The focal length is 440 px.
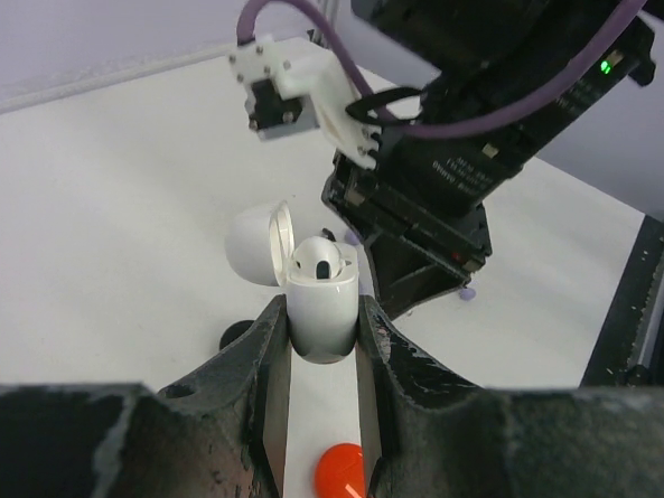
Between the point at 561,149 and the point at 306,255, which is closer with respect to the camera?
the point at 306,255

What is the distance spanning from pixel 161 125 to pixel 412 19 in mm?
497

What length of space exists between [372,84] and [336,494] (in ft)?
2.235

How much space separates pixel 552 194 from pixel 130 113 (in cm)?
60.6

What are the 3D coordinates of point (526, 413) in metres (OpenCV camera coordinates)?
(0.015, 0.013, 0.033)

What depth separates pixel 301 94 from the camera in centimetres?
20.8

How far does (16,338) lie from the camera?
0.341 m

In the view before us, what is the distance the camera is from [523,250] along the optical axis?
53.6 centimetres

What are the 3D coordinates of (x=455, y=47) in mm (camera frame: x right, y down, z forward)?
(47, -77, 165)

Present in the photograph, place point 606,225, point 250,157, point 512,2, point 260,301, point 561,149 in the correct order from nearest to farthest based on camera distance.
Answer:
point 512,2, point 260,301, point 250,157, point 606,225, point 561,149

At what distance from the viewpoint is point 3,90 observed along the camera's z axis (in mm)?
527

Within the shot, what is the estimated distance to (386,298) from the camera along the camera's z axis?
0.293 meters

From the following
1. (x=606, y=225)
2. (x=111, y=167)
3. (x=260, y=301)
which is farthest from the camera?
(x=606, y=225)

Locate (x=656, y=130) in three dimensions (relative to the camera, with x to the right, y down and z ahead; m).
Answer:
(0.490, -0.179, 0.653)

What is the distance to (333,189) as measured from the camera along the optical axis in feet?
0.746

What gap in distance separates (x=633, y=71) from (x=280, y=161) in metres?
0.435

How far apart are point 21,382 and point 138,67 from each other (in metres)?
0.497

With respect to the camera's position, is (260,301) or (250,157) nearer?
(260,301)

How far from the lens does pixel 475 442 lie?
40 millimetres

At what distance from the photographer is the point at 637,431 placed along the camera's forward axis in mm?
32

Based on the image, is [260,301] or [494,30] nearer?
[494,30]

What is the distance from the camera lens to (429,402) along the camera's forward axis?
6.5cm

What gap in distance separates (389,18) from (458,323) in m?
0.337
